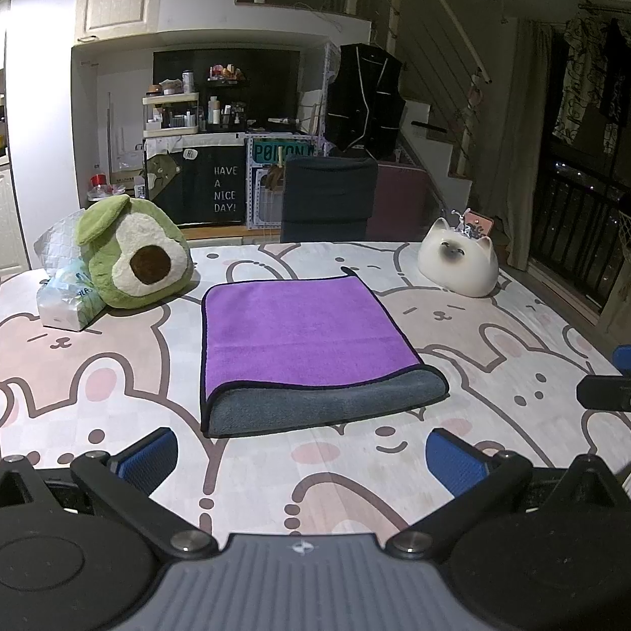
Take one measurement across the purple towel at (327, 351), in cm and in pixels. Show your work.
True size ≈ 29.2 cm
Endpoints: (202, 359), (411, 347)
Size in pixels = √((411 − 202)² + (359 − 347)²) = 209 px
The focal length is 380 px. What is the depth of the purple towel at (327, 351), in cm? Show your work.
Distance from the camera = focal length × true size / size in pixels = 380 × 29.2 / 209 = 53.1 cm
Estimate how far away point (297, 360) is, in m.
0.488
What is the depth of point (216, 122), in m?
1.875
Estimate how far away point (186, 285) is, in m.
0.634
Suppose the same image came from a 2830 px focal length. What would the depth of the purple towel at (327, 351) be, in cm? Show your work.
Distance from the camera = focal length × true size / size in pixels = 2830 × 29.2 / 209 = 395.4 cm
